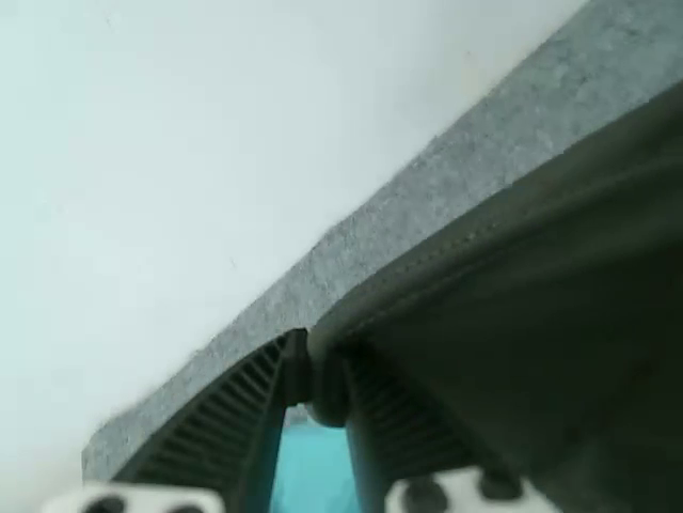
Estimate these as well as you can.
Prompt: What is the depth value of pixel (383, 477)?
Response: 81 millimetres.

Prompt: How far is it from pixel (32, 239) over to pixel (383, 477)?
Response: 345 millimetres.

Prompt: How far away does pixel (194, 456) sit from the point where this was shot?
Response: 85 millimetres.

Prompt: how far is pixel (112, 459) from pixel (60, 121) in real life
Response: 355 millimetres.

Prompt: Tell which is farther away: pixel (60, 121) or pixel (32, 239).
Response: Pixel (32, 239).

Prompt: Of pixel (153, 102) and pixel (112, 459), which has the smaller depth?
Response: Pixel (153, 102).

Prompt: Please report the distance between the lens and pixel (358, 416).
Response: 98 millimetres.

